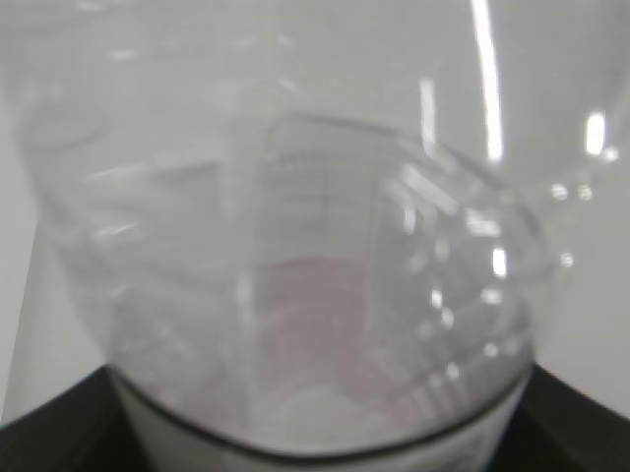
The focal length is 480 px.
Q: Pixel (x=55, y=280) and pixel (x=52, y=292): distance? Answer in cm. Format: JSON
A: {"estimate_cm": 0.6}
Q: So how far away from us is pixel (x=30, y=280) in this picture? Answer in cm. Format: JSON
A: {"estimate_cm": 22.8}
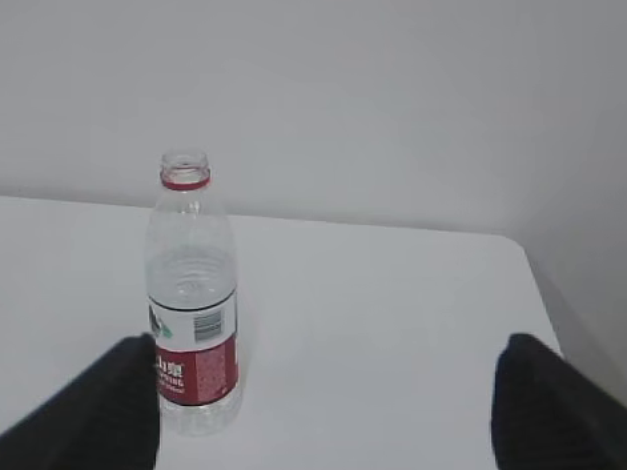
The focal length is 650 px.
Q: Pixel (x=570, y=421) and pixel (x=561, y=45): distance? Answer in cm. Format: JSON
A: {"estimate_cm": 63.0}
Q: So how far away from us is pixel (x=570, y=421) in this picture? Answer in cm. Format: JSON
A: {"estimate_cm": 8.8}
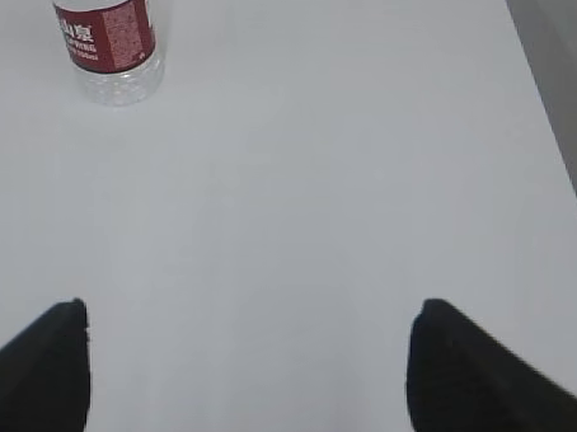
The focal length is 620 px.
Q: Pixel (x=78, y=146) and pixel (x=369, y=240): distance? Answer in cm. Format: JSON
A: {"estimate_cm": 22.0}
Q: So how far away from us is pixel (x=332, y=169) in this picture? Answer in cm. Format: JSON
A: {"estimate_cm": 44.5}
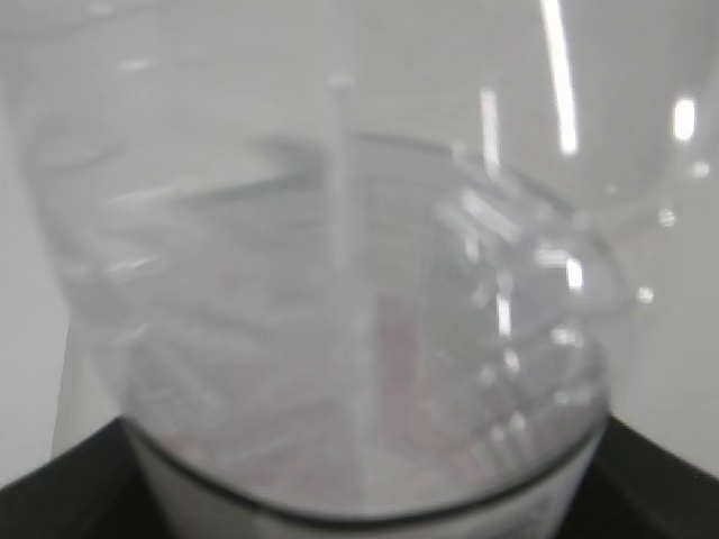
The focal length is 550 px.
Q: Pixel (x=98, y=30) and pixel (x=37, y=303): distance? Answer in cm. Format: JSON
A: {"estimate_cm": 13.5}
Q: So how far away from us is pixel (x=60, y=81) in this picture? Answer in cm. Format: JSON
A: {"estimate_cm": 24.8}
